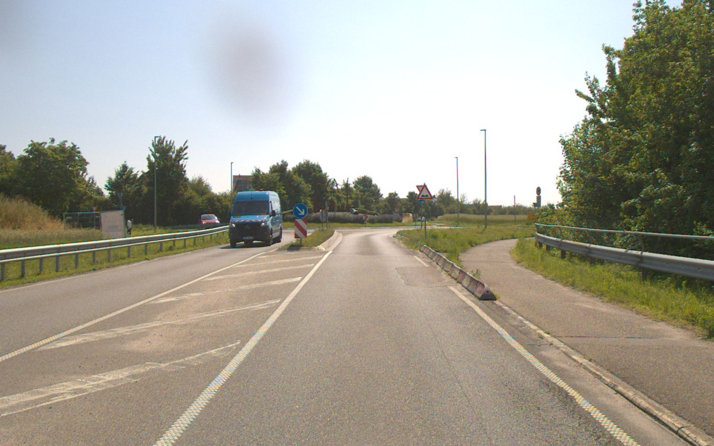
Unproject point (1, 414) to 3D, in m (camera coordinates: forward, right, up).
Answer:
(5.67, -2.67, -1.37)

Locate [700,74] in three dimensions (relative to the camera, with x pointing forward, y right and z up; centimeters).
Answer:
(1463, 692, 285)

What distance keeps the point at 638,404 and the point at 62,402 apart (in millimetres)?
4648

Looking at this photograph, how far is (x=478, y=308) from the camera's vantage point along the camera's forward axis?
11735 millimetres

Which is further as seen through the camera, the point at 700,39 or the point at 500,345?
the point at 700,39

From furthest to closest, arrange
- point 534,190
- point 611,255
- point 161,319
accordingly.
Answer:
1. point 534,190
2. point 611,255
3. point 161,319

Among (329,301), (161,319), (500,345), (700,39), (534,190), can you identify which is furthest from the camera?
(534,190)

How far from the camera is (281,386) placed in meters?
6.60

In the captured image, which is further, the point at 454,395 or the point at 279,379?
the point at 279,379

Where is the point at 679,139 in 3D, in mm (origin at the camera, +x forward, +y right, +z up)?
(17629, 7822, 1926)

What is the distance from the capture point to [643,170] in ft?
62.0

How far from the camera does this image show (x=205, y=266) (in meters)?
21.7

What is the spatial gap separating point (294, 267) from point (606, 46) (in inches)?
395

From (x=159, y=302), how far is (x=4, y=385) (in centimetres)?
620

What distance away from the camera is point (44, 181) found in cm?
6211

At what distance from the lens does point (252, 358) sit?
776 centimetres

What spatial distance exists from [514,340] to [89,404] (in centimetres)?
500

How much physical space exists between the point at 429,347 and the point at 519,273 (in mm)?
11348

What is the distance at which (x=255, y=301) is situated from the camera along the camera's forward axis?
41.6 ft

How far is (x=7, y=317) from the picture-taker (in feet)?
36.3

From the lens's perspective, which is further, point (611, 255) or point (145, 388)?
point (611, 255)

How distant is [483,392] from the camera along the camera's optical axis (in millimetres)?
6404

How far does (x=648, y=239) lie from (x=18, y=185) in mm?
59771
